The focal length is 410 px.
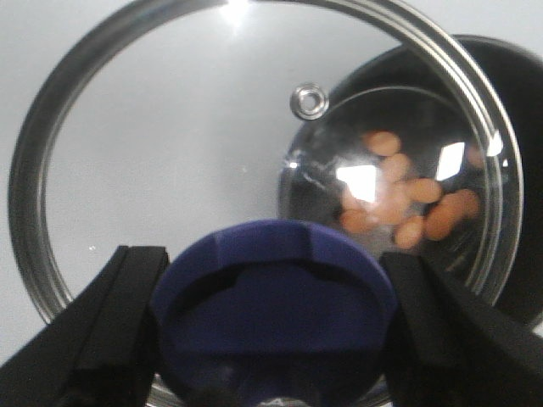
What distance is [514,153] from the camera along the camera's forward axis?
0.17 metres

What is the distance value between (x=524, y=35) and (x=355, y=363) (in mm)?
281

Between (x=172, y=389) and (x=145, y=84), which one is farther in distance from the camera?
(x=145, y=84)

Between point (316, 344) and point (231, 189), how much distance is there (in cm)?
20.1

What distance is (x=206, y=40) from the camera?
28.1cm

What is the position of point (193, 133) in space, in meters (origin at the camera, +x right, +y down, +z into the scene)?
(-0.054, -0.035, 0.285)

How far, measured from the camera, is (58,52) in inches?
10.86

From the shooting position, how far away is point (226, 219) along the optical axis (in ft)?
0.95

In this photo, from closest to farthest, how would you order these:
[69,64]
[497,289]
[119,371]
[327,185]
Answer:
[119,371] < [69,64] < [497,289] < [327,185]

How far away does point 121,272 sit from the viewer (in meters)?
0.10

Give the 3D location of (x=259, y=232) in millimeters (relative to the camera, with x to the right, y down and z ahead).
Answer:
(-3, 10, 89)

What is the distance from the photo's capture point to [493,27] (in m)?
0.28

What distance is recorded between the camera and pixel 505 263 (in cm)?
17.7

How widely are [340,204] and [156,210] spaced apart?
125 millimetres

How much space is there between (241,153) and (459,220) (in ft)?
0.50

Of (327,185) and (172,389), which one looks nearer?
(172,389)

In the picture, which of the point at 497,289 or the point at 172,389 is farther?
the point at 497,289

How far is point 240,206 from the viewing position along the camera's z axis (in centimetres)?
29.1

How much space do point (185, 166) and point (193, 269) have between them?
0.20 meters

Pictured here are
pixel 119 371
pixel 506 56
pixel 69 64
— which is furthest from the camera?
pixel 506 56

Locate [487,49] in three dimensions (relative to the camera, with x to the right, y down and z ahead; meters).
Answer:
(0.106, -0.067, 0.207)

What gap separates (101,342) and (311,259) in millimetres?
44

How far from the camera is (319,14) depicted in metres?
0.28
